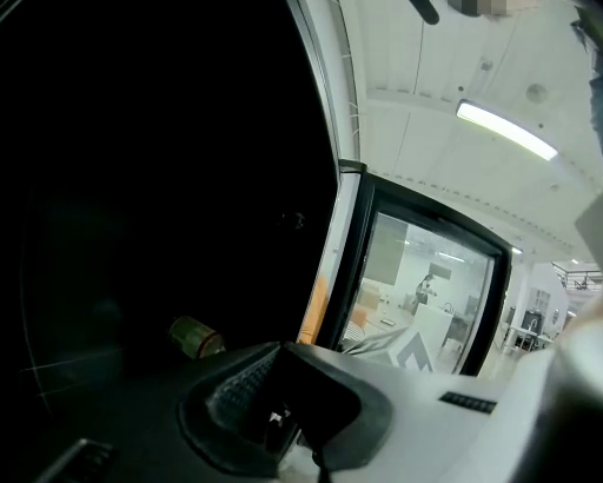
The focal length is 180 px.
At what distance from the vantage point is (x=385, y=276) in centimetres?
28.7

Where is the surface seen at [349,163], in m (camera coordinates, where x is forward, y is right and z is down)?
(0.269, 0.076, -0.122)

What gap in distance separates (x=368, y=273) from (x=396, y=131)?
2.853 m

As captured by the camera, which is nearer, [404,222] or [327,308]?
[327,308]

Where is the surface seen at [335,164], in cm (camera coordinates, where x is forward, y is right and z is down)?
(21.4, 4.2, -9.5)

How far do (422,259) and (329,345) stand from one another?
217mm

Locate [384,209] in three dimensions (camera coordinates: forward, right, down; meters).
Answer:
(0.278, 0.133, -0.053)

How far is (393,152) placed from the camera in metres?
2.734

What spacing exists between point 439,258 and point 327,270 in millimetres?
212

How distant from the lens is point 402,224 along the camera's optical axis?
0.290m

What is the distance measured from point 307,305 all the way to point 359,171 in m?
0.224

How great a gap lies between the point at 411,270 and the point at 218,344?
1.159 feet

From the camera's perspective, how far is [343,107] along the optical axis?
5.404 feet

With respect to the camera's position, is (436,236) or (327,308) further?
(436,236)

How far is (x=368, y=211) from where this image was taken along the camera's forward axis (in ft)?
0.861

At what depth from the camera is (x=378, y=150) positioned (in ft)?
9.243

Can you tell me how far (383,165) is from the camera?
10.560 ft

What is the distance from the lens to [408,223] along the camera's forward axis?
288mm

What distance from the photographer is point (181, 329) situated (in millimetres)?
243

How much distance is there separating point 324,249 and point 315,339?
0.140 metres
